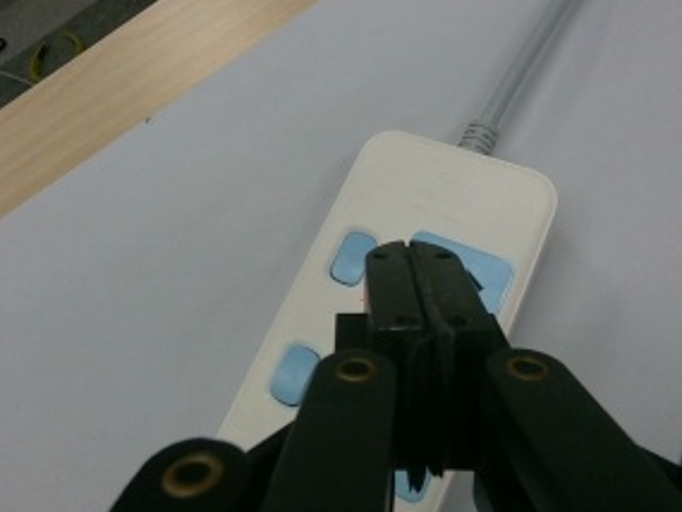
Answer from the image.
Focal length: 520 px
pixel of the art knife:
Art knife not visible.
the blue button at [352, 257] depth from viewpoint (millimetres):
175
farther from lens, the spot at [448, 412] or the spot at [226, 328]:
spot at [226, 328]
